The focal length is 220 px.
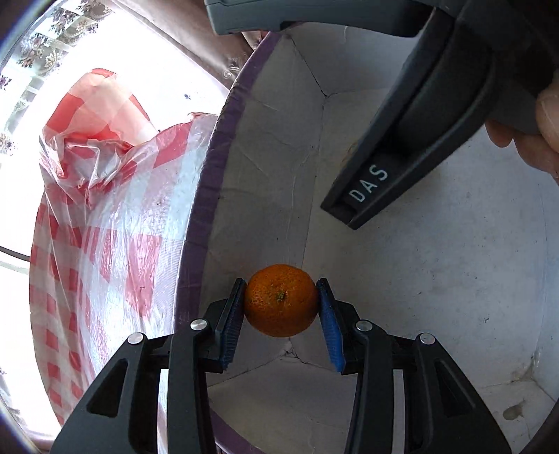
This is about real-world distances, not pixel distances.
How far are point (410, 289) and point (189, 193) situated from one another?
0.532ft

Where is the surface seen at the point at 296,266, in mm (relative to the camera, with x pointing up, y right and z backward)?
(-29, 13, -180)

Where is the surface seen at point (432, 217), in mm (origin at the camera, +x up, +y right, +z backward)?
(11, 119, -139)

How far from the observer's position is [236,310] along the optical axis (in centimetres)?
9.3

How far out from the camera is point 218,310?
90mm

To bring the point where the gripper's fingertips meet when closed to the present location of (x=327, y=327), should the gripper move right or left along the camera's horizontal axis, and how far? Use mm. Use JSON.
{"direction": "right", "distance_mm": 21}

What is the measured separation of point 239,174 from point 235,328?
0.086 meters

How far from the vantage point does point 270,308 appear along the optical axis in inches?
3.87

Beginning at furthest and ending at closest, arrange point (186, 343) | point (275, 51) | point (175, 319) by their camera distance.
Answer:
point (275, 51)
point (175, 319)
point (186, 343)

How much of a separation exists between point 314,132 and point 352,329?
0.621 ft

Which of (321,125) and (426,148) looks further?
(321,125)

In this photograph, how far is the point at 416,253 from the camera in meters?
0.139

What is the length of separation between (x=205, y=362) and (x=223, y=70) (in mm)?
1021

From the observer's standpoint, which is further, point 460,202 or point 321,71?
point 321,71

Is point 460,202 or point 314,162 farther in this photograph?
point 314,162

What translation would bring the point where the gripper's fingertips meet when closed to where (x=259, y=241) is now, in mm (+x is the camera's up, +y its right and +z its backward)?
(29, -14, -9)

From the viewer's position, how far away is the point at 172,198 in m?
0.121

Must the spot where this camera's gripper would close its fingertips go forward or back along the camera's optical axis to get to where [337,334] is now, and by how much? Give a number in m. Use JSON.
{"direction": "back", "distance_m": 0.058}

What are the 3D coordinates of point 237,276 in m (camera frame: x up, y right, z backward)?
(-0.026, -0.025, -0.122)

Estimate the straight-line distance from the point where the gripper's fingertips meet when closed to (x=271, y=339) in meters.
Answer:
0.053

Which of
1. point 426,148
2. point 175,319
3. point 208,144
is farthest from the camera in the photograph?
point 208,144

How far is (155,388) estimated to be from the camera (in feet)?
0.178

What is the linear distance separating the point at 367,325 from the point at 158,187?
15.6 centimetres

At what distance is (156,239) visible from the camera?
0.396 feet

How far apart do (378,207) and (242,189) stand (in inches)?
3.23

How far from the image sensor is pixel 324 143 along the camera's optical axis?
20.7 cm

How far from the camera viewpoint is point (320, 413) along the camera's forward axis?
0.095 metres
